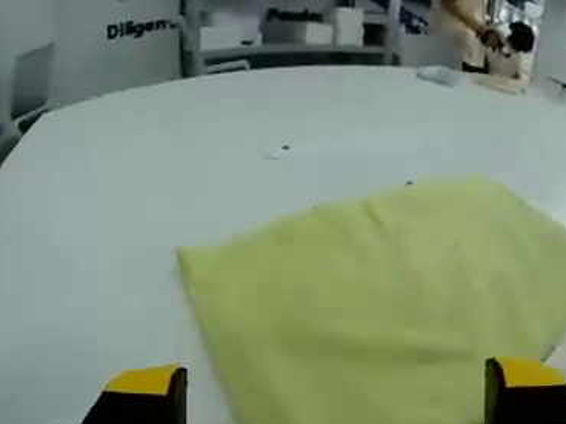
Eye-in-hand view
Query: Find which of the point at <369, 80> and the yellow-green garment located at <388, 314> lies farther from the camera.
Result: point at <369, 80>
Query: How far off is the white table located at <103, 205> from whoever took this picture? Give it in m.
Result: 0.320
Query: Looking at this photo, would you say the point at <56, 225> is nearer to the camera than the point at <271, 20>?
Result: yep
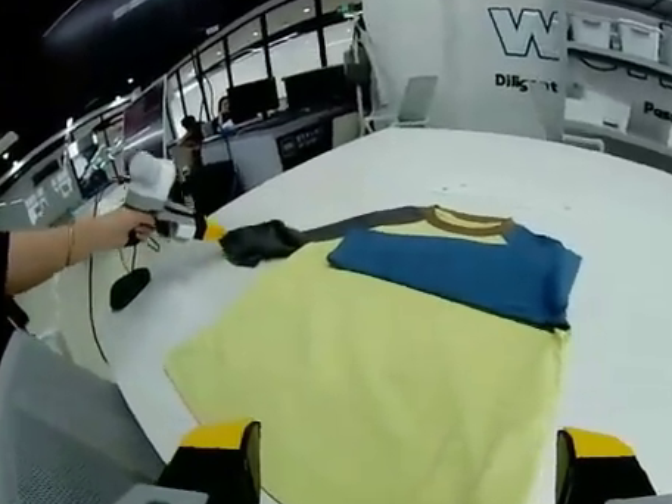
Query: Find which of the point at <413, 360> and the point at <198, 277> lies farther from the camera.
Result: point at <198, 277>
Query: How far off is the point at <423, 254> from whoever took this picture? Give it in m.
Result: 0.368
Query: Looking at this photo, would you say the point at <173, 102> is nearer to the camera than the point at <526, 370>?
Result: nope
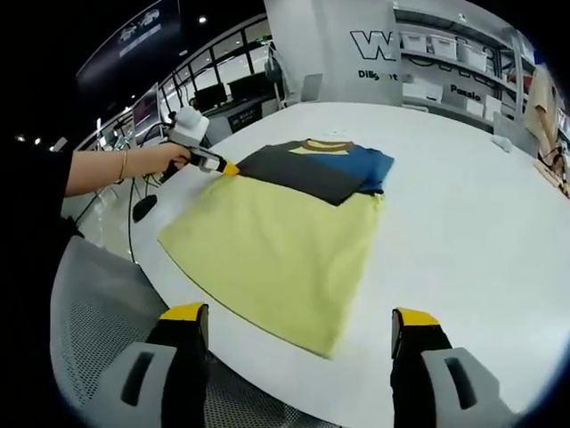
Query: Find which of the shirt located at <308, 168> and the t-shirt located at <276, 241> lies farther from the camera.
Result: shirt
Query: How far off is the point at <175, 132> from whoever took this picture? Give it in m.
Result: 0.269
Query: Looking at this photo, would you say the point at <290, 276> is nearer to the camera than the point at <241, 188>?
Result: yep
